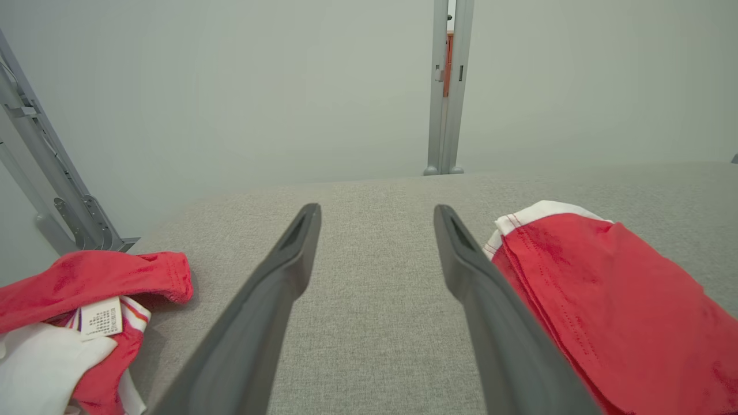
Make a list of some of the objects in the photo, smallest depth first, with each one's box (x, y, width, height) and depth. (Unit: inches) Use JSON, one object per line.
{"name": "red and white garment", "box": [484, 201, 254, 214], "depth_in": 6.8}
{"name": "red folded cloth", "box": [0, 251, 193, 164], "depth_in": 10.3}
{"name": "metal frame post", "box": [440, 0, 34, 174], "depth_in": 23.6}
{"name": "metal frame post", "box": [423, 0, 25, 176], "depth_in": 24.5}

